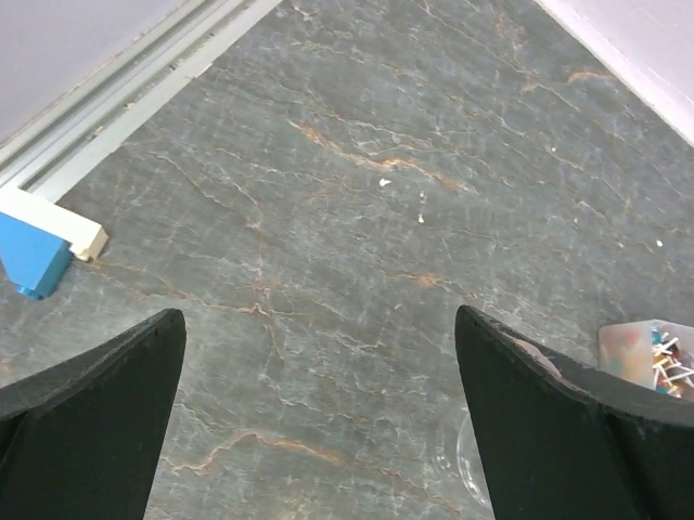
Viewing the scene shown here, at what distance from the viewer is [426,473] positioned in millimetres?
379

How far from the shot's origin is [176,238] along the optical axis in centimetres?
35.8

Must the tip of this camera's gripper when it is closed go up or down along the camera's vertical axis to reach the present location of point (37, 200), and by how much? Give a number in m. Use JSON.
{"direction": "up", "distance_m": 0.059}

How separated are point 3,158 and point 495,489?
0.41m

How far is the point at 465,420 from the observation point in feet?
1.32

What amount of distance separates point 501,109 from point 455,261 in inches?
7.11

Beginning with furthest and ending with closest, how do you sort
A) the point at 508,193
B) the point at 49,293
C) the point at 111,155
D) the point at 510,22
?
the point at 510,22 > the point at 508,193 > the point at 111,155 > the point at 49,293

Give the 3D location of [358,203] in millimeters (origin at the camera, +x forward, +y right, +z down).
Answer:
(417, 9, -50)

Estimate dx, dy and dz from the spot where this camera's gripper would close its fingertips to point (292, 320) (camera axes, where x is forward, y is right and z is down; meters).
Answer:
(0.225, -0.035, 0.029)

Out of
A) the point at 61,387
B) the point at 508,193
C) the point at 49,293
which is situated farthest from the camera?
the point at 508,193

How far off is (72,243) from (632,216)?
54.1 centimetres

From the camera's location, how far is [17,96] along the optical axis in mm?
338

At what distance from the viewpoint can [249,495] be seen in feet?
1.09

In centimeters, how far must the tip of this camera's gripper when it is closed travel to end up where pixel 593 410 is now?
8.8

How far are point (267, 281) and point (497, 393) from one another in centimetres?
27.8

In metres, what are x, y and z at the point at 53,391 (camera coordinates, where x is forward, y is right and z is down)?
(0.081, -0.053, 0.024)

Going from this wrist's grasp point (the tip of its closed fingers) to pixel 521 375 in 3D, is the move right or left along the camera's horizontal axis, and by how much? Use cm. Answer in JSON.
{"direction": "right", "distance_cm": 4.6}

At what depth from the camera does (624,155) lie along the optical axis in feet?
1.77

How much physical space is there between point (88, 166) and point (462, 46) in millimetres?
386

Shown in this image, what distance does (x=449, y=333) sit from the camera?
1.364 feet

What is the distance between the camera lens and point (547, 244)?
1.555 ft

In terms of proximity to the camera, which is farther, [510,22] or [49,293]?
[510,22]

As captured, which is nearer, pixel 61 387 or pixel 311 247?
pixel 61 387

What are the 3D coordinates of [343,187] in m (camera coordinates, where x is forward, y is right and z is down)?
(0.416, -0.004, -0.064)

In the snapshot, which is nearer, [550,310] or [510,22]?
[550,310]

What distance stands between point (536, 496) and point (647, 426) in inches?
1.59

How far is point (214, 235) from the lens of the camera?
369 mm
